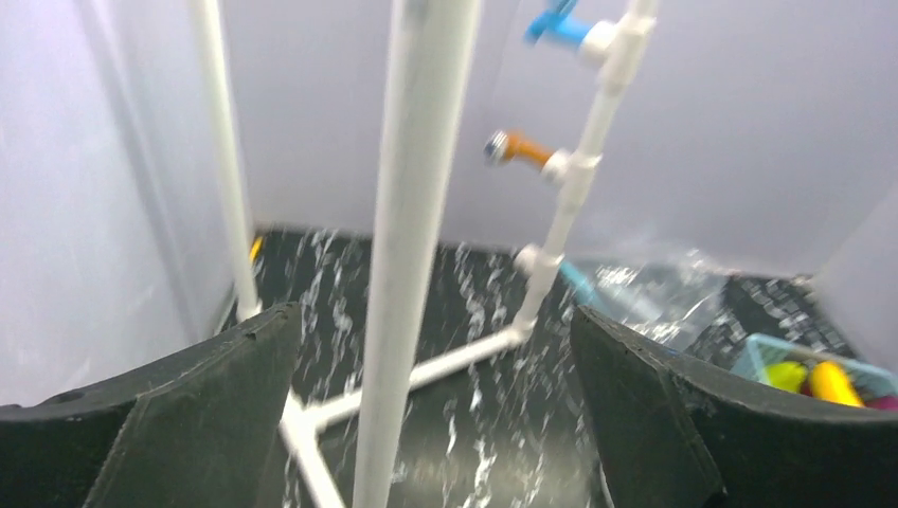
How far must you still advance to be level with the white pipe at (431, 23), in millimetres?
around 51 mm
